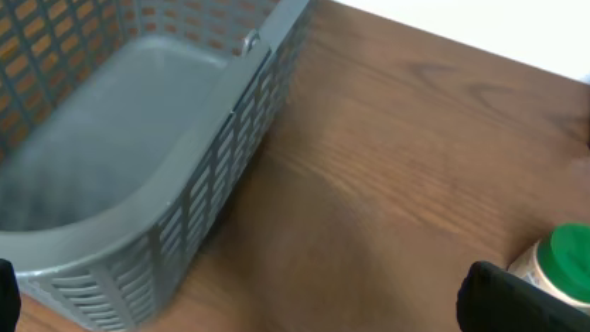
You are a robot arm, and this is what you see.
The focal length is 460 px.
The green lid lies roughly 43.0 cm from the fingertips.
The basket at pixel (41,37) is located 44.8 cm from the end effector's fingertips.
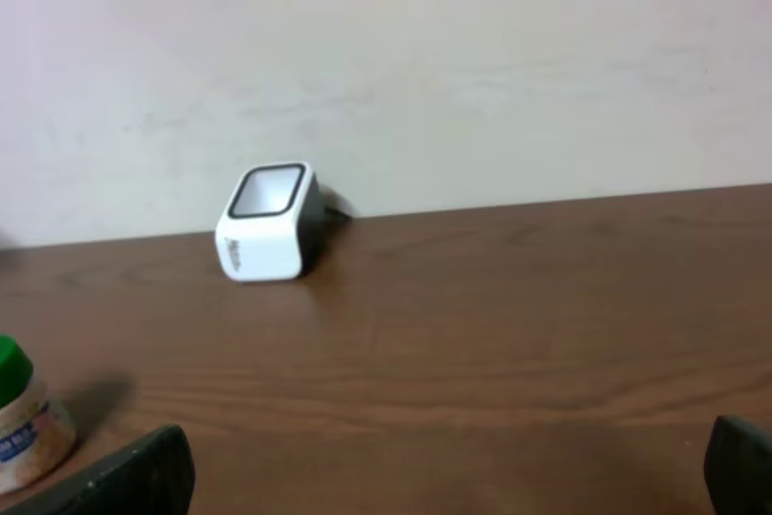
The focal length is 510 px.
The jar lies roughly 33.8 cm from the fingertips.
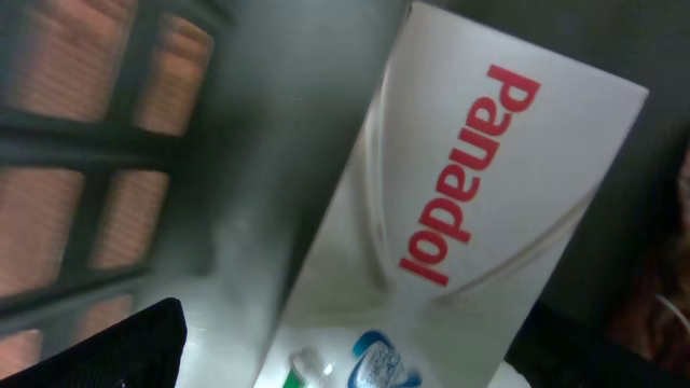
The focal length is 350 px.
The white box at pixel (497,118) lies roughly 6.3 cm from the fingertips.
